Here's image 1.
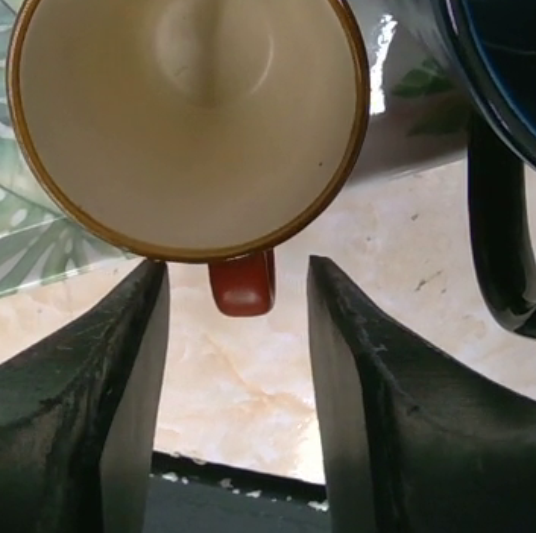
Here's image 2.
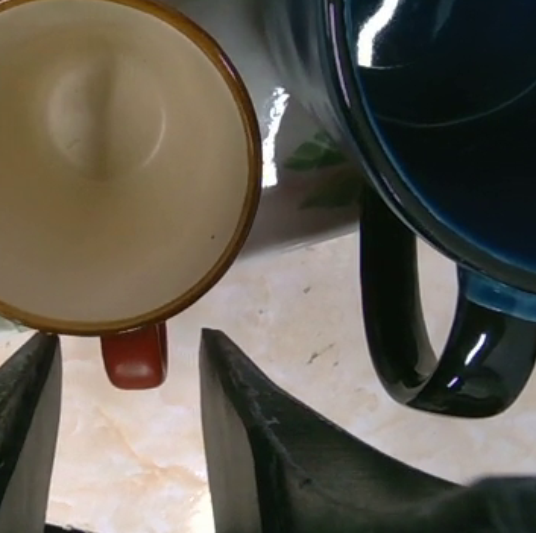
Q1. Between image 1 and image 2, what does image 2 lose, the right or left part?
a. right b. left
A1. b.

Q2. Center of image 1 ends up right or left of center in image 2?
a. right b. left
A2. b.

